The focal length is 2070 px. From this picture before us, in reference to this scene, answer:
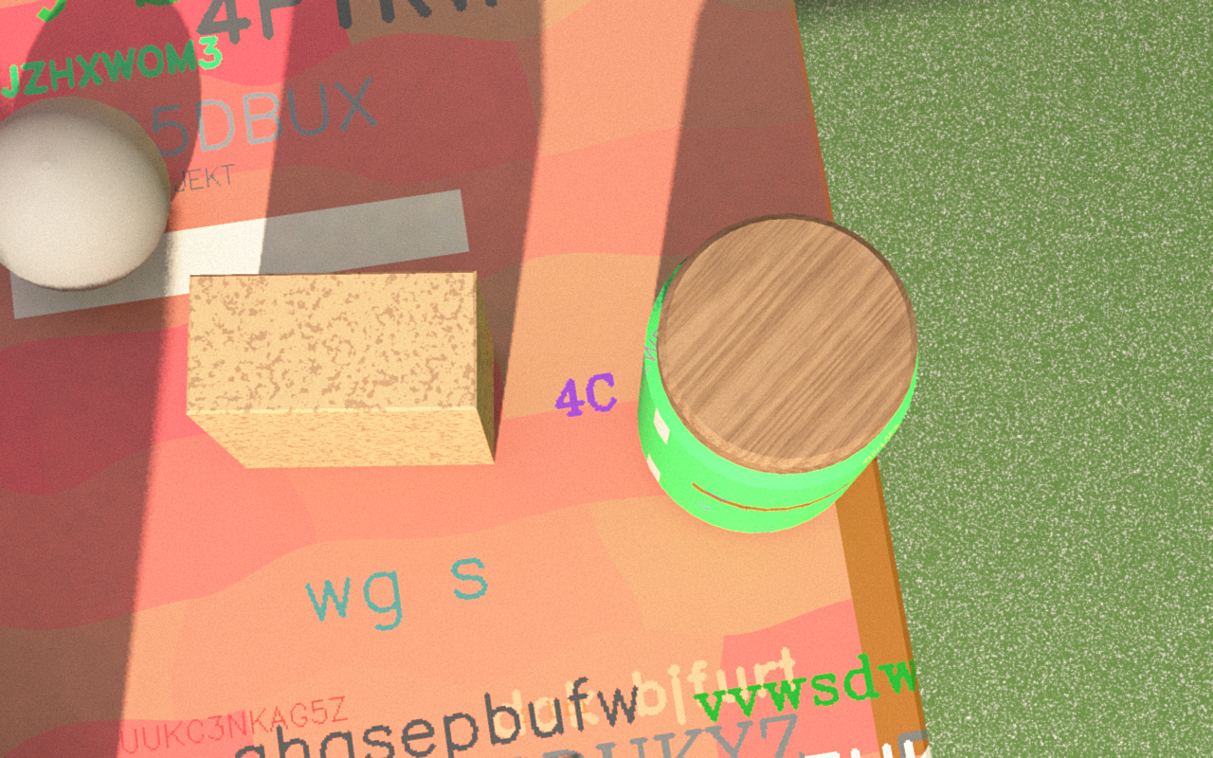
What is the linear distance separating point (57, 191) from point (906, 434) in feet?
2.949

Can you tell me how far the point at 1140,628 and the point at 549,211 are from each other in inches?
33.68

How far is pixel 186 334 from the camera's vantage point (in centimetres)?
62.5

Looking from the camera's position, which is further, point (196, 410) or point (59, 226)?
point (59, 226)

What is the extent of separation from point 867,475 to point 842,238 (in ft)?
0.416

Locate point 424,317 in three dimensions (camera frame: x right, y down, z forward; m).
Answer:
(-0.047, -0.016, 0.530)

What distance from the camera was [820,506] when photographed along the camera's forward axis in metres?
0.578

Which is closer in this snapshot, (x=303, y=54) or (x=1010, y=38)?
(x=303, y=54)

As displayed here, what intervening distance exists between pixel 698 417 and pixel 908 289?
0.935 m

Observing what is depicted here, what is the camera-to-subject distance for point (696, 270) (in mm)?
508

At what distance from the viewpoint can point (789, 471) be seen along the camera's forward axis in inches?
19.93

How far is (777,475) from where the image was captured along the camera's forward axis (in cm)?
51.5

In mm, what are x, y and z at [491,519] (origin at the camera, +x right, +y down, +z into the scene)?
(-34, 42, 614)

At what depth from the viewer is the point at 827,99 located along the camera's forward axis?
144.1 cm

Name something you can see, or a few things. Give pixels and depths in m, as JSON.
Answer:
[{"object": "box", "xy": [342, 368], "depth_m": 0.527}, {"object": "ball", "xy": [79, 194], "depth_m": 0.577}]

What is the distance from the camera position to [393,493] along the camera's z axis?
61.6cm

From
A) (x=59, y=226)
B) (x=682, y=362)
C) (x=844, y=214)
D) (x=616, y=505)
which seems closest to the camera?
(x=682, y=362)

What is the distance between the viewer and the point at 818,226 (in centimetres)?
51.0
